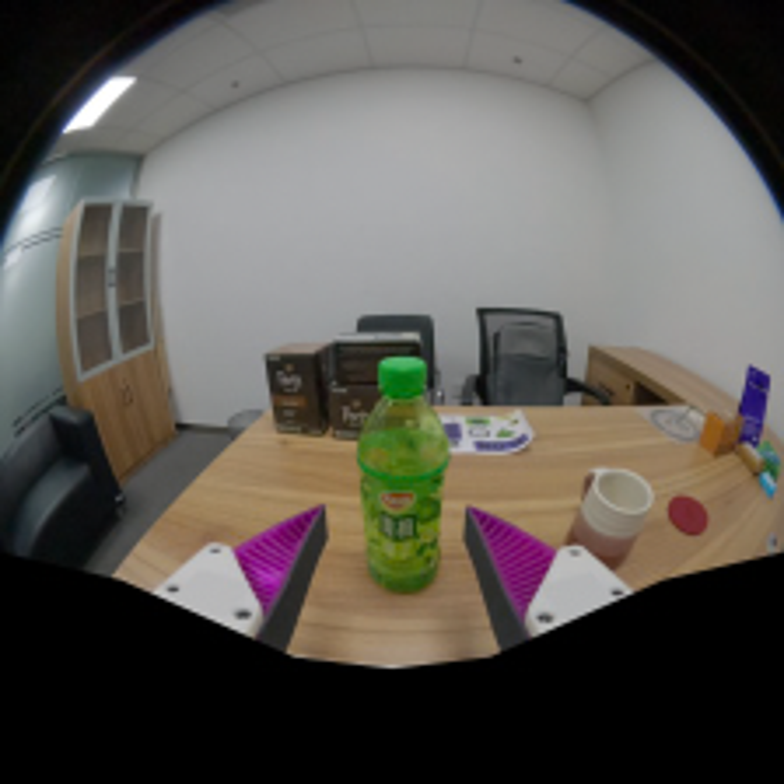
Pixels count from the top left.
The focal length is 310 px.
Input: I want to know how far the wooden table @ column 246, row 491 is from the camera. Answer in centimetres. Leave out the unit.
Output: 40.0
Input: In this image, is the green plastic bottle narrower than 10 cm?
Output: Yes
Input: What distance is the green plastic bottle from the camera at? Answer in centimetres. Leave out the unit.
Output: 18.6
Input: Guess how far the white cup is from the lens. Answer in centimetres. Leave out the unit.
Output: 18.8
